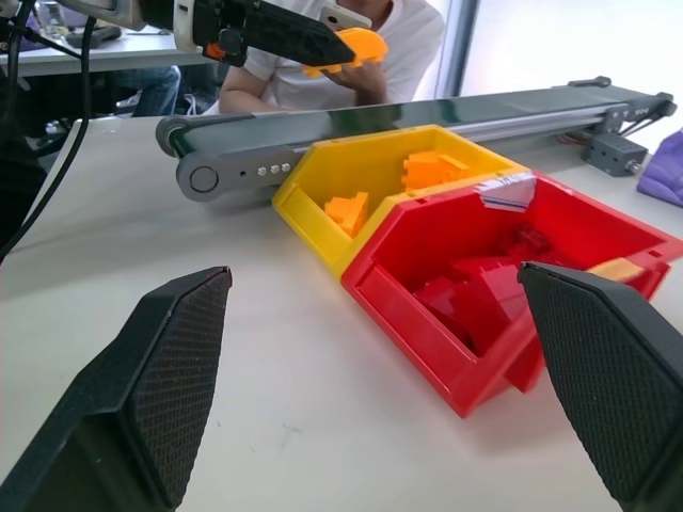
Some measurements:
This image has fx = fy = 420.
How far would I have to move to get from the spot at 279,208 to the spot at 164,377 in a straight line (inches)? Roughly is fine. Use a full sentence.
Measured in 3D, the distance from the spot at 279,208 to the spot at 164,377 is 12 in.
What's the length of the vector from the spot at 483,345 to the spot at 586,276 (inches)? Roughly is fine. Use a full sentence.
The real-world distance between the spot at 483,345 and the spot at 586,276 is approximately 6 in.
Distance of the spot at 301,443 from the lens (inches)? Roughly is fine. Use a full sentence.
From the viewpoint of this photo, the spot at 301,443 is 8 in away.
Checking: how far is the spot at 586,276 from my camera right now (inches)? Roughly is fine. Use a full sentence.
The distance between the camera and the spot at 586,276 comes out to 3 in.
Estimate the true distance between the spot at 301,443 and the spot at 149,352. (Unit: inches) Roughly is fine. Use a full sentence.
The actual distance between the spot at 301,443 and the spot at 149,352 is close to 7 in.
